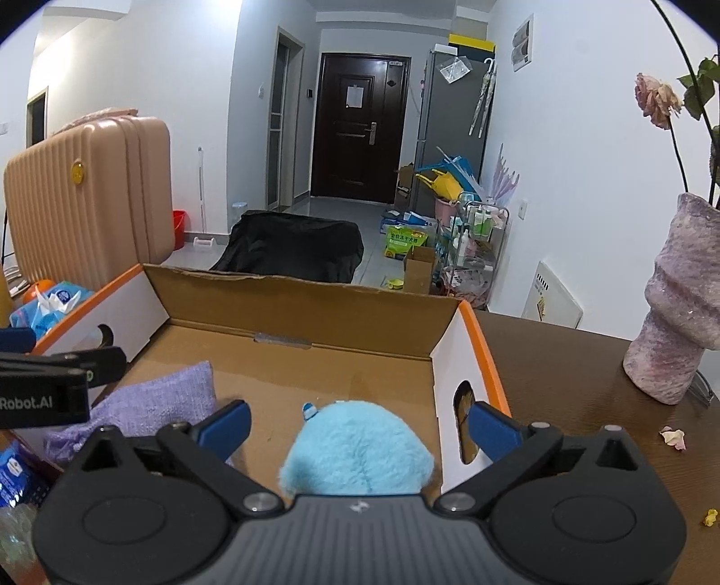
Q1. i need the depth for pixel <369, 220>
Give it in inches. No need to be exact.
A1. Approx. 147in

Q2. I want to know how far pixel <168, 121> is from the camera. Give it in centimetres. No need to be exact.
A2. Approx. 207cm

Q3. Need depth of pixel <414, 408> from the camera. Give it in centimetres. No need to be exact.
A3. Approx. 27cm

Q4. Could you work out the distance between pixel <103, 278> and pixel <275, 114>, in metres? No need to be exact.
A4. Approx. 3.48m

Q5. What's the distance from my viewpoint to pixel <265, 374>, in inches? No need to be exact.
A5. Approx. 11in

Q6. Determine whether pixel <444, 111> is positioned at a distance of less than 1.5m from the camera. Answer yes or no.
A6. No

